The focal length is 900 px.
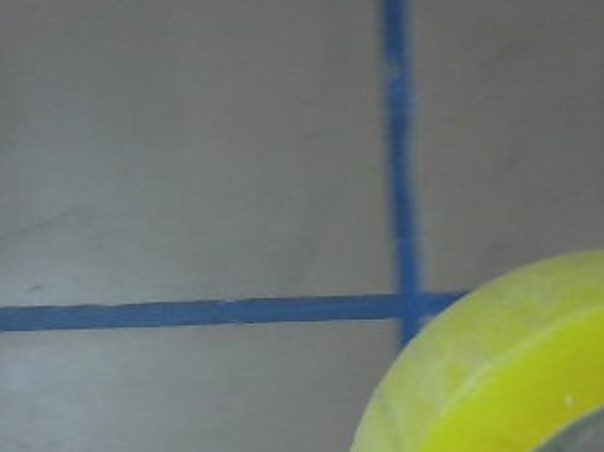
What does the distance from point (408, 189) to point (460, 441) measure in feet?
0.723

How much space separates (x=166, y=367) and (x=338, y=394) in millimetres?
70

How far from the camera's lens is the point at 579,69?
0.331 meters

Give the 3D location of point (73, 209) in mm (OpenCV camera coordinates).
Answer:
(-88, -6, 351)

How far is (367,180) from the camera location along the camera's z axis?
0.344 metres

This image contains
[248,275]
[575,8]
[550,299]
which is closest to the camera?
[550,299]

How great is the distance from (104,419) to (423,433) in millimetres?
265

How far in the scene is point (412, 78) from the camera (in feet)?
1.098

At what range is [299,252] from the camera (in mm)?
351

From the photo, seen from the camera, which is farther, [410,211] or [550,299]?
[410,211]

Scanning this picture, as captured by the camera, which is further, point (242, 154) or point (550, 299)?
point (242, 154)

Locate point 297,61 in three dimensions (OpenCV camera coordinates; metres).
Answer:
(-0.002, -0.061, 0.335)

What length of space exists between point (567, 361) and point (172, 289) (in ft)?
0.808

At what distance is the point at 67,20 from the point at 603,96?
199 mm

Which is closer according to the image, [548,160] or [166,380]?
[548,160]

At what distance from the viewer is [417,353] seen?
15.8cm

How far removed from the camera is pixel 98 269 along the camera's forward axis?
0.356 meters

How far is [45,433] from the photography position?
1.222 ft

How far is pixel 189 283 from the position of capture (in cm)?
35.6

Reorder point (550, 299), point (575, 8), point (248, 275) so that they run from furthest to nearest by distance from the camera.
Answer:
1. point (248, 275)
2. point (575, 8)
3. point (550, 299)

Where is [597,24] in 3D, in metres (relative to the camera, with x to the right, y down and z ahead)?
(0.108, -0.074, 0.327)

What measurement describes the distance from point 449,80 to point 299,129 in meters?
0.059

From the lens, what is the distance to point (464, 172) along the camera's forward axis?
341mm
